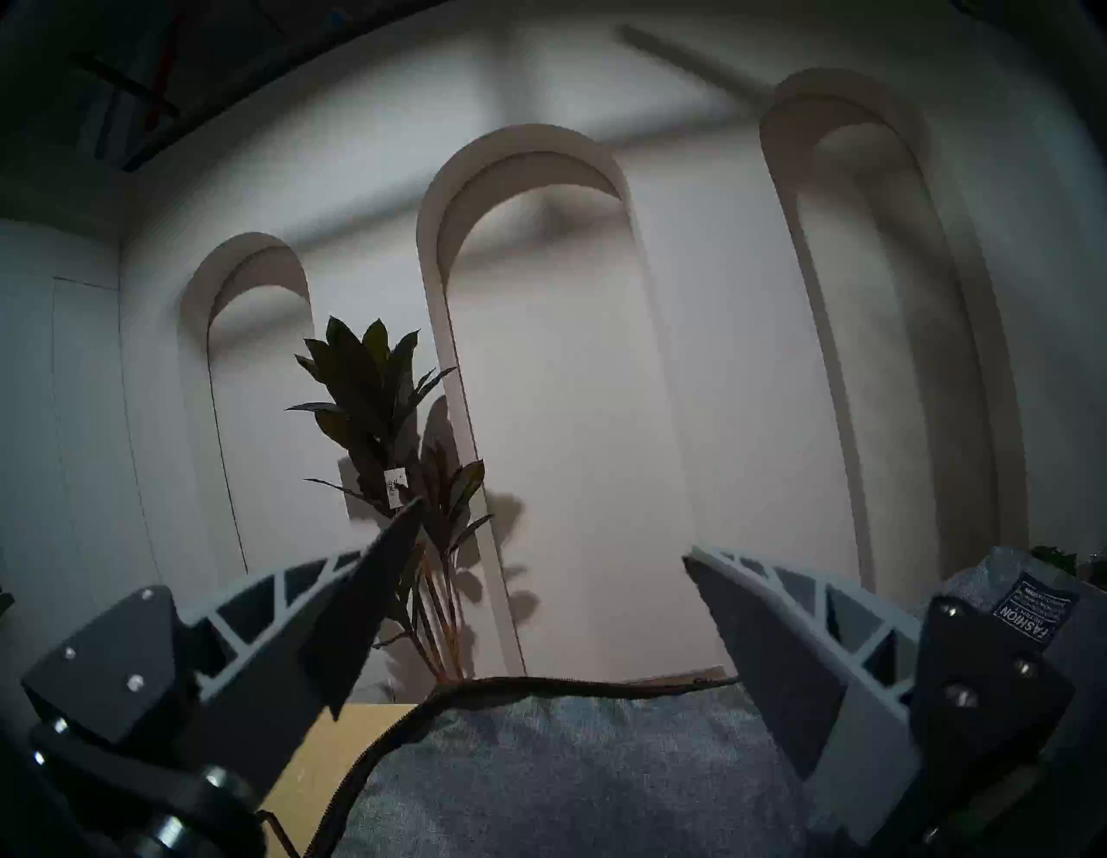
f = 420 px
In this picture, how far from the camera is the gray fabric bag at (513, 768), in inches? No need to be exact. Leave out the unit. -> 8
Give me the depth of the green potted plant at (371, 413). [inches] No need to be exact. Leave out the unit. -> 51
